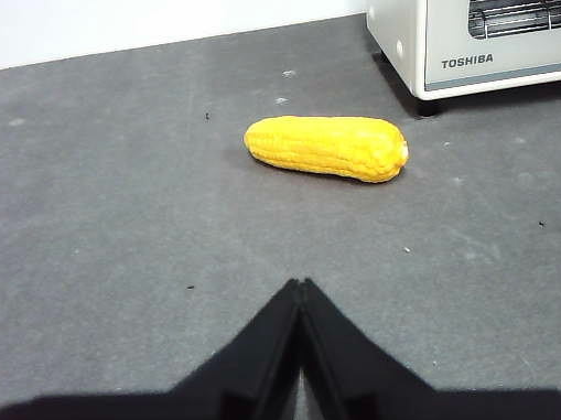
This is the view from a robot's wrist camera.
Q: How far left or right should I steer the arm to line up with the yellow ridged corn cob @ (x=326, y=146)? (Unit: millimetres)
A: Right 19 mm.
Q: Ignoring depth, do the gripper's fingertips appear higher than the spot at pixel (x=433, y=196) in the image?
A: No.
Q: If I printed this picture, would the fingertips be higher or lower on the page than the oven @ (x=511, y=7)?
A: Lower.
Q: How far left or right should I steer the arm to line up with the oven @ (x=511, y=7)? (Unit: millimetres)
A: Right 157 mm.
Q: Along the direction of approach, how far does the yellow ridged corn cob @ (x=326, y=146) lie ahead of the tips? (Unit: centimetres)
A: 24.0 cm.
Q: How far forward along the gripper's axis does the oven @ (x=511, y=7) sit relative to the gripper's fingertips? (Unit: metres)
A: 0.295 m.
